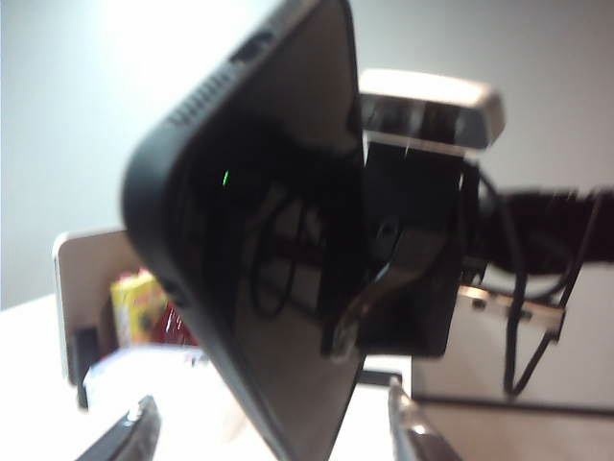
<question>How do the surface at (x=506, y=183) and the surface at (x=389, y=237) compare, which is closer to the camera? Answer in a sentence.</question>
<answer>Looking at the surface at (x=506, y=183) and the surface at (x=389, y=237), the camera sits closer to the surface at (x=389, y=237).</answer>
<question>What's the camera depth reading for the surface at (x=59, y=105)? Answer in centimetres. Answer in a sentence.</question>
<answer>Along the camera's viewing axis, the surface at (x=59, y=105) is 251.1 centimeters out.</answer>
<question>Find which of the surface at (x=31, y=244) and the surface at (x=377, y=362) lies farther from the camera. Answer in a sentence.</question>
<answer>Of the pair the surface at (x=31, y=244) and the surface at (x=377, y=362), the one farther out is the surface at (x=31, y=244).</answer>
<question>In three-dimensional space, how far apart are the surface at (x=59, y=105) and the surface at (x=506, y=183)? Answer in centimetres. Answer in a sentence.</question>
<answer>As the crow flies, the surface at (x=59, y=105) to the surface at (x=506, y=183) is 244.0 centimeters.</answer>
